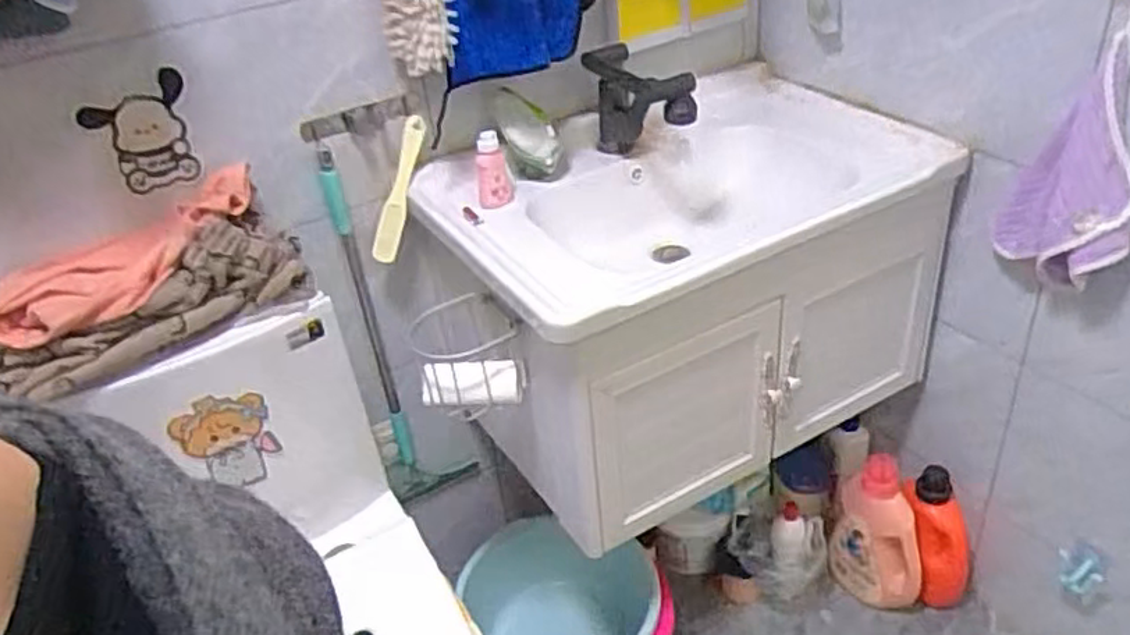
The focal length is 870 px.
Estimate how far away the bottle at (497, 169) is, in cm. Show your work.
Opposite edges: (490, 129), (498, 208)
True span ≈ 11.2 cm
Span in the image = √((498 − 490)² + (208 − 129)²) = 79 px
Distance from the camera = focal length × true span / span in the image = 870 × 11.2 / 79 = 123.3 cm
